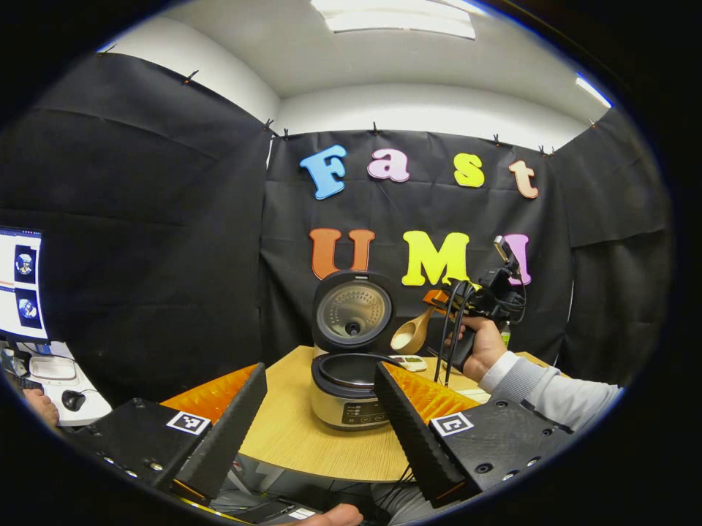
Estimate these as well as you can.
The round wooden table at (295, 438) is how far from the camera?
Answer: 0.352 m
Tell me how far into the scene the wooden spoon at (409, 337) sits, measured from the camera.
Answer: 0.435 m
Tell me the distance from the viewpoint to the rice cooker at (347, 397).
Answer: 0.378 m
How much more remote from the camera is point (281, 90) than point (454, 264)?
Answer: 0.737 m
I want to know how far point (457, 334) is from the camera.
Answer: 0.310 m
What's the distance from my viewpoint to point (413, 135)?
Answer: 1.178 m
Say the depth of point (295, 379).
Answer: 0.661 m
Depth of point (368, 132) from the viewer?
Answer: 1.219 m
